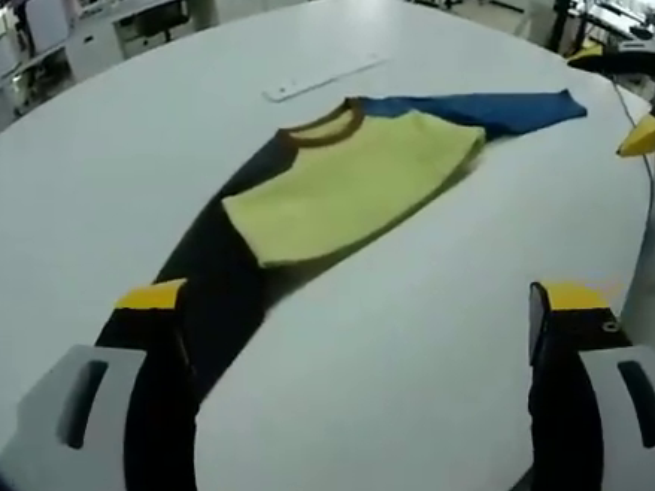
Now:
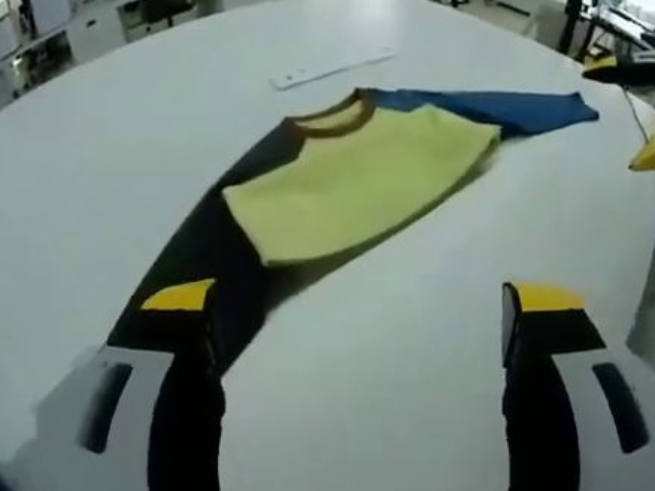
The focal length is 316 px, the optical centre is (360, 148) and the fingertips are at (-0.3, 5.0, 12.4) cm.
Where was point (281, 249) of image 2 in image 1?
[276, 252]
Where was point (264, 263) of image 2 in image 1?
[261, 265]
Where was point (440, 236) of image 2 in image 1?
[427, 235]
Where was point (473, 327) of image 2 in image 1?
[470, 324]
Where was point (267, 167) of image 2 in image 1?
[264, 177]
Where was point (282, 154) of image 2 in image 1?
[277, 164]
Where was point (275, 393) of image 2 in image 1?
[273, 386]
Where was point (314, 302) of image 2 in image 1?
[308, 299]
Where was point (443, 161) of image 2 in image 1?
[428, 165]
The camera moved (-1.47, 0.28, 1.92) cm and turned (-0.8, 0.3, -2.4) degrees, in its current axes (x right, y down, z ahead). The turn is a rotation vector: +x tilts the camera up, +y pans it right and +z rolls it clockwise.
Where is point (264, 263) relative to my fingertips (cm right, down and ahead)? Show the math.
In image 1: (261, 265)
Lens distortion: too large to triangulate
Estimated depth ~ 21.3 cm
Right of the camera ~ -7.0 cm
Down from the camera ~ 8.4 cm
Offset = (right, down, depth) - fingertips = (-7.0, 8.4, 21.3) - (-0.3, 5.0, 12.4) = (-6.7, 3.4, 8.9) cm
Is that point where the fingertips would close? no
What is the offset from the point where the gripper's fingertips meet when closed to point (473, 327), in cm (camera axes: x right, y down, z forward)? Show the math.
In image 1: (470, 324)
Lens distortion: too large to triangulate
Estimated depth ~ 21.5 cm
Right of the camera ~ 9.2 cm
Down from the camera ~ 14.5 cm
Offset = (right, down, depth) - fingertips = (9.2, 14.5, 21.5) - (-0.3, 5.0, 12.4) = (9.5, 9.5, 9.1) cm
Is that point where the fingertips would close? no
